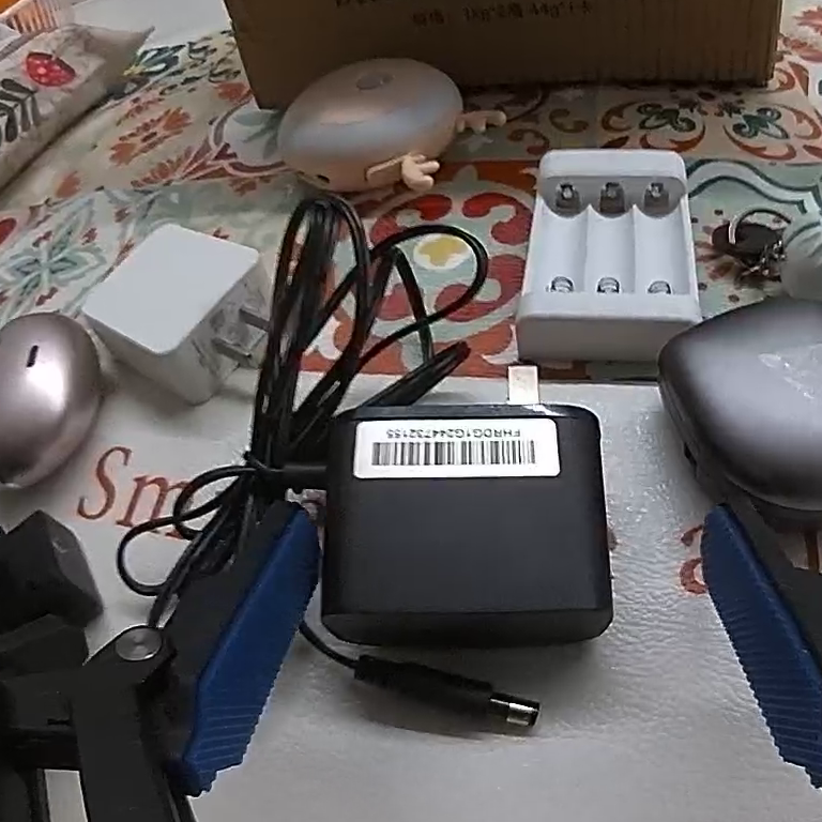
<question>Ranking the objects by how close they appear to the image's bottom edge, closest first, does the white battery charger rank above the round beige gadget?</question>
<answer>Yes</answer>
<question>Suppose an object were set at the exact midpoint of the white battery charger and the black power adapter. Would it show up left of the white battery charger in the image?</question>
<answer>Yes</answer>
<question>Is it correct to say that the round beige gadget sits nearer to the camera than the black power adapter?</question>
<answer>No</answer>
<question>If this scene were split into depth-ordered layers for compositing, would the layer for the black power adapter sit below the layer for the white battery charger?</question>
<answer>No</answer>
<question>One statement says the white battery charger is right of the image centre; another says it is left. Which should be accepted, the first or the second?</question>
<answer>The first</answer>
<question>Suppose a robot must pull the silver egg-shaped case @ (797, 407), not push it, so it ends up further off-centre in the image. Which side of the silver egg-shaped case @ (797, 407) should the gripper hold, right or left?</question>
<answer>Right</answer>
